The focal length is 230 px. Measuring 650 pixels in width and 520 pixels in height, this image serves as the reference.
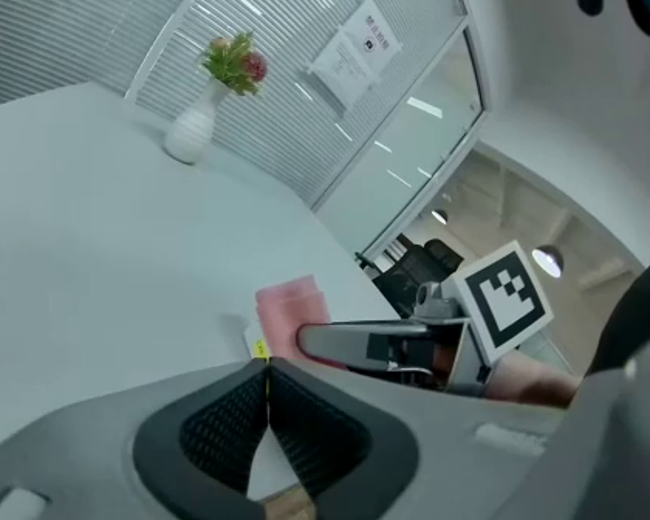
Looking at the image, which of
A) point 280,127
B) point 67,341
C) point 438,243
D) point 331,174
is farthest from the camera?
point 438,243

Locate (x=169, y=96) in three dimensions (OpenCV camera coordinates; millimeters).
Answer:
(-562, -625, 634)

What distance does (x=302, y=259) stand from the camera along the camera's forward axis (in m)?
0.511

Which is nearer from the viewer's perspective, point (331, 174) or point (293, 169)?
point (293, 169)

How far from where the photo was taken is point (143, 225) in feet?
0.719

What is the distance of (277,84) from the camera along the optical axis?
2.801 ft

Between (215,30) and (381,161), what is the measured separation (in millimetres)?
1382

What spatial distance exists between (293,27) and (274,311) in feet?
3.726

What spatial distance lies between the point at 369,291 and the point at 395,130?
1404mm

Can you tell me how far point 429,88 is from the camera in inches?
58.14

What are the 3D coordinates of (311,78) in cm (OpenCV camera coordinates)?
(-2.7, -84.3, 91.6)

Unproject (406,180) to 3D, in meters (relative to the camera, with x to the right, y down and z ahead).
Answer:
(0.722, -0.679, 1.977)

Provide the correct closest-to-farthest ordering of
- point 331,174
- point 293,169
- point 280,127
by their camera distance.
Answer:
point 280,127, point 293,169, point 331,174

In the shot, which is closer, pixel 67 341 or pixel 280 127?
pixel 67 341

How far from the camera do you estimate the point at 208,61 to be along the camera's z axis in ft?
1.137

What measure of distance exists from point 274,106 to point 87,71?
2.572ft

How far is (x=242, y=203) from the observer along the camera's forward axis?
1.688 ft

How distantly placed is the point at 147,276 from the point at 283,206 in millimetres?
642

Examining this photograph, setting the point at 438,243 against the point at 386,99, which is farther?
the point at 438,243

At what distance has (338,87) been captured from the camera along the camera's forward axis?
1009 millimetres

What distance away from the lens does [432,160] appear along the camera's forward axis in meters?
1.989

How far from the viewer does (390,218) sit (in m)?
2.197

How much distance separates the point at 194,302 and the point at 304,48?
3.731 feet
